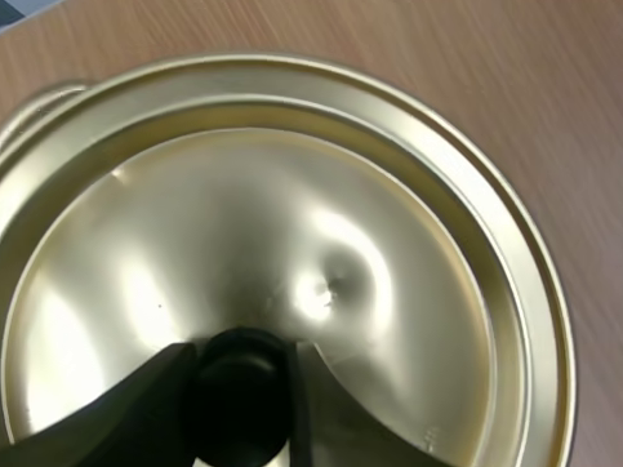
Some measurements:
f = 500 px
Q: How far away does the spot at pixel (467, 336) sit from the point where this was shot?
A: 14.6 centimetres
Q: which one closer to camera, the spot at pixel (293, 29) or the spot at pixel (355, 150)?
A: the spot at pixel (355, 150)
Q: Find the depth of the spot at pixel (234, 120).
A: 15.0 centimetres
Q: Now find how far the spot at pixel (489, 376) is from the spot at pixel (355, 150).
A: 7.6 centimetres
